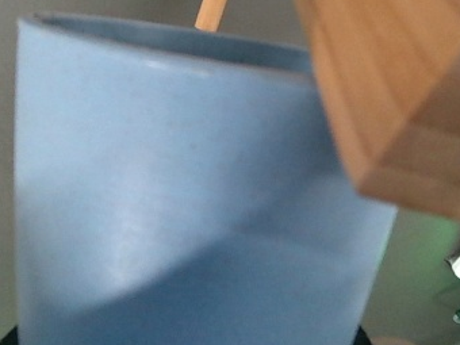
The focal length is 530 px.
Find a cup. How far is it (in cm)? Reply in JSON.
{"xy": [186, 241], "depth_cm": 8.2}
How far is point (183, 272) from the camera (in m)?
0.084
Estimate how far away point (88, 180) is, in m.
0.082
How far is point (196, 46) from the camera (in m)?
0.125
